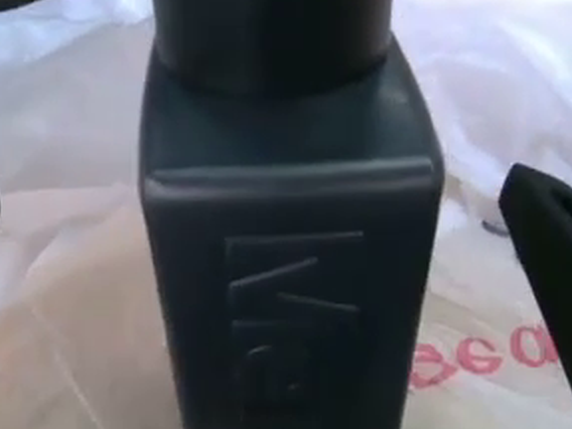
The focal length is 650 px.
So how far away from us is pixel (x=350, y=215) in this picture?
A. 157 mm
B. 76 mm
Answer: B.
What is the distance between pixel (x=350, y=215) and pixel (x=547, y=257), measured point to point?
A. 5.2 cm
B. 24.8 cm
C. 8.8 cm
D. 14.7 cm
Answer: A.
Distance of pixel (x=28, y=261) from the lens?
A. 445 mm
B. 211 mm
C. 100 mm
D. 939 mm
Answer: B.
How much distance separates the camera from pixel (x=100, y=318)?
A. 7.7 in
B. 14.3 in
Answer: A.
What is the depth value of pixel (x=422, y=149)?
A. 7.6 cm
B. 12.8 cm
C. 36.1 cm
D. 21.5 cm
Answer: A.
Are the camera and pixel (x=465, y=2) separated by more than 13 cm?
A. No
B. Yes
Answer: B.
